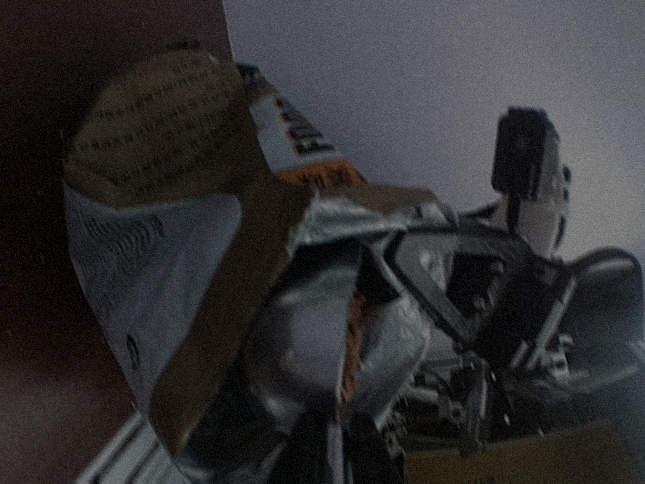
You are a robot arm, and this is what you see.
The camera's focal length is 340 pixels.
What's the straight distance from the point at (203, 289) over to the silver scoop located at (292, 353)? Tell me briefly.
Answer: About 4.0 cm, straight-line.
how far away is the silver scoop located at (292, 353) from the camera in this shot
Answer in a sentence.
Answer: It's about 9.2 cm away.
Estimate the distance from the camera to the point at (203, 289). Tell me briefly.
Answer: Estimated at 10.9 cm.
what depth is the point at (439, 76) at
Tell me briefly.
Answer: Maybe 54.4 cm.
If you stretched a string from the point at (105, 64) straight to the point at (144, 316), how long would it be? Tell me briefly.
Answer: Around 29.3 cm.
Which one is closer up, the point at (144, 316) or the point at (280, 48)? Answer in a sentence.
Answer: The point at (144, 316) is nearer the lens.
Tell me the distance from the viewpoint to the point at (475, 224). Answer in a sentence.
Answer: The depth is 17.3 cm.
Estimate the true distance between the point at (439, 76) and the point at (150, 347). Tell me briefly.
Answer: 62.1 cm
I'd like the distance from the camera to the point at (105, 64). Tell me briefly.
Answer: Around 25.0 cm.
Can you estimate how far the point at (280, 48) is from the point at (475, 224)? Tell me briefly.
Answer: Close to 57.6 cm.
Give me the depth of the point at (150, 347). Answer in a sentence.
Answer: The point at (150, 347) sits about 11.0 cm away.
